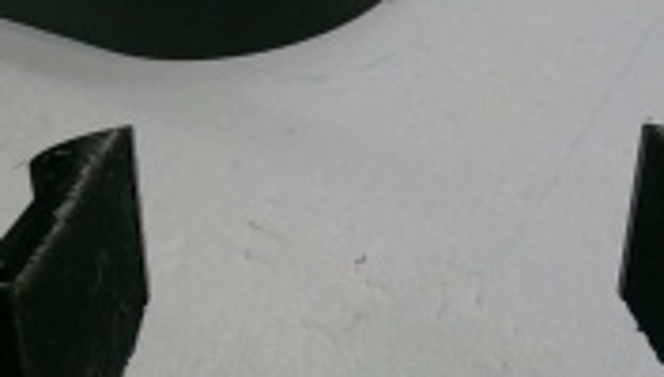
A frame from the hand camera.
Q: Identify whichever of point (273, 1) and point (496, 246) lies farther from the camera.
A) point (496, 246)
B) point (273, 1)
A: B) point (273, 1)
Q: What is the distance between the camera and point (54, 307)?
A) 83 millimetres
B) 38 millimetres
A: A) 83 millimetres
Q: For this image, determine the depth of point (273, 186).
A) 236 millimetres
B) 110 millimetres
A: A) 236 millimetres
Q: I want to know how far point (579, 356) is from the camera.
A) 181 millimetres
B) 87 millimetres
C) 42 millimetres
A: A) 181 millimetres
Q: what depth is point (488, 1) at
A) 618 millimetres
B) 1260 millimetres
C) 303 millimetres
A: C) 303 millimetres
